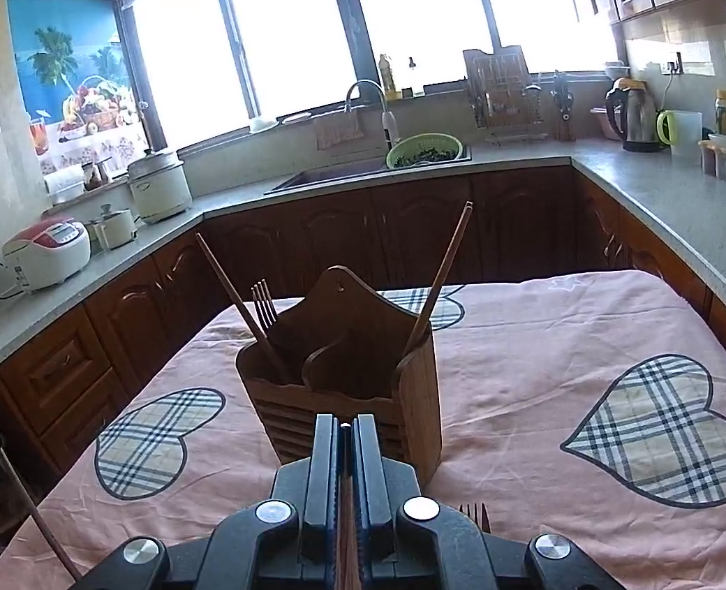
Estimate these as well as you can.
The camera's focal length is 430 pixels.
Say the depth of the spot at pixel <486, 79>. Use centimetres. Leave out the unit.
159
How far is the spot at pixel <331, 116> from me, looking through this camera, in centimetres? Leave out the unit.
194
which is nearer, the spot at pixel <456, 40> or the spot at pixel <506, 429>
spot at pixel <506, 429>
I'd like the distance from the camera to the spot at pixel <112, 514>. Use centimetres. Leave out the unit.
36
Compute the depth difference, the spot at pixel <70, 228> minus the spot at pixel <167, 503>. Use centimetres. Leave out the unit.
84
